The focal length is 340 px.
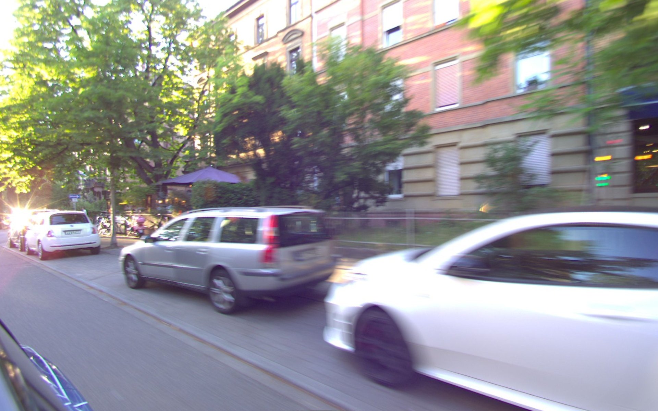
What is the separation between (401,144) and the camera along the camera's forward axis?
9.91 metres

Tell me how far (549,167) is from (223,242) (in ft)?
39.4

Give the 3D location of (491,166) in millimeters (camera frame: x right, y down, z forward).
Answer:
(5551, -1226, 11291)

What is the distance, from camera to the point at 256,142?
34.9 ft

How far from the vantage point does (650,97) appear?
8982mm

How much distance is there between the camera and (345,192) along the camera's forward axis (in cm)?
1482

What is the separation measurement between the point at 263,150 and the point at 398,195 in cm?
752

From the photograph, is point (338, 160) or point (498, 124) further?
point (498, 124)

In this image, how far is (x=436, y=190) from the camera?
15.0m

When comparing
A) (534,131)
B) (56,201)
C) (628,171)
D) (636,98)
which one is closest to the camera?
(636,98)

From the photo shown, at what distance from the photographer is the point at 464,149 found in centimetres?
1413

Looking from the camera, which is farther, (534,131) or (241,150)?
(534,131)

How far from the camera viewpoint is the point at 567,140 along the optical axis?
11.7 metres

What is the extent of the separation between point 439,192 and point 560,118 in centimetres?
504

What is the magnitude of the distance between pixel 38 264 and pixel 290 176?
7.86m

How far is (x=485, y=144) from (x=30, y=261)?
16.4 meters

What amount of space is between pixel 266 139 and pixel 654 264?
9.74 meters

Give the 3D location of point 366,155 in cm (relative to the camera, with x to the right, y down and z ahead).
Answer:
(129, -144, 1037)

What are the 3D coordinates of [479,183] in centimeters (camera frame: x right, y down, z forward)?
(624, -82, 1374)

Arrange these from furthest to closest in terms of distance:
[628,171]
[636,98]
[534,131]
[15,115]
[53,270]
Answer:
[15,115]
[534,131]
[628,171]
[53,270]
[636,98]

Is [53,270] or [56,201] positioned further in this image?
[56,201]

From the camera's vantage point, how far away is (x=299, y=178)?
38.2 ft

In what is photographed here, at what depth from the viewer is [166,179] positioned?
2238 cm
